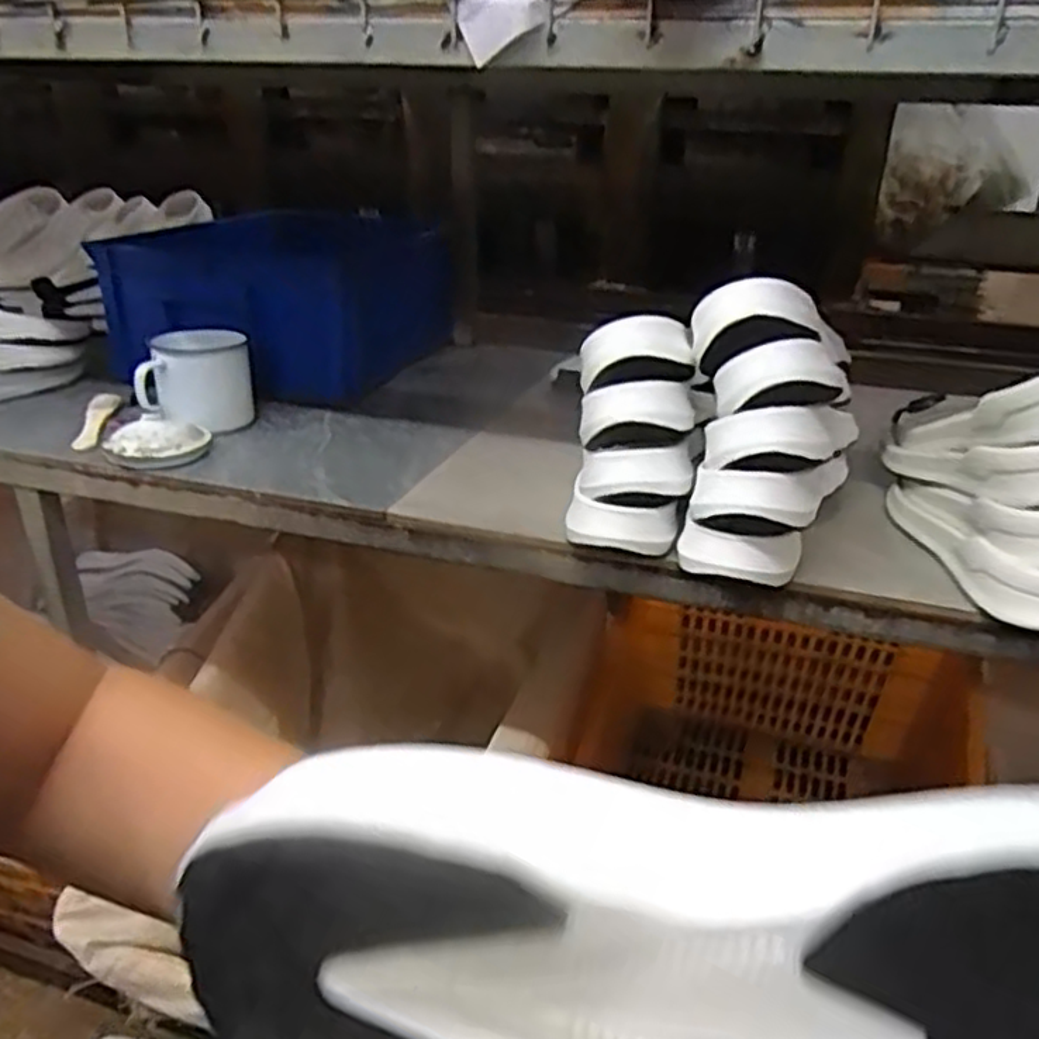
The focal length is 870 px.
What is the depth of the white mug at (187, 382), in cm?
95.5
